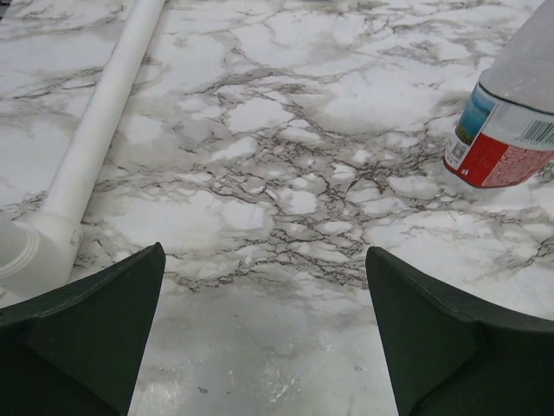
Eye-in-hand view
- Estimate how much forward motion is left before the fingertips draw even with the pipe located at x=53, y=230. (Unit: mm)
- 42mm
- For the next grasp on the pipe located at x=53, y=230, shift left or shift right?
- left
